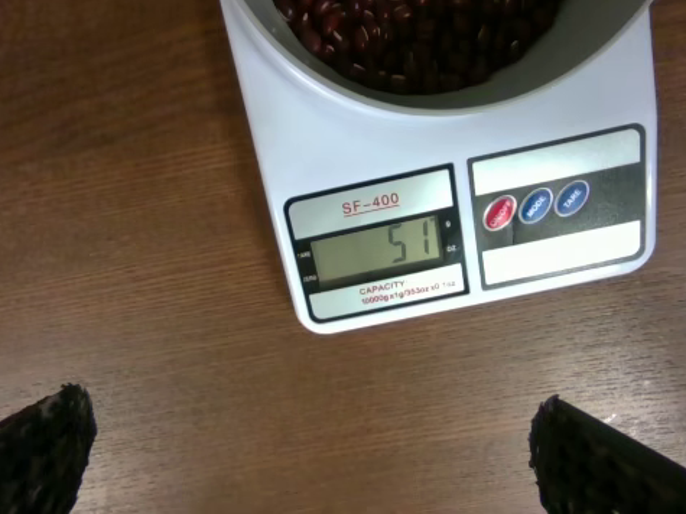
Tell me the gap between the fingertips and the scale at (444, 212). Measure in centimetres.
Answer:
roughly 11.7cm
What's the left-right and up-down distance between where the gripper is pointing and the red button in centimetres?
Answer:
right by 7.3cm and up by 0.6cm
Measured only along the gripper's pointing direction, how far away from the fingertips is the red button in centimetres?
Answer:
roughly 10.6cm
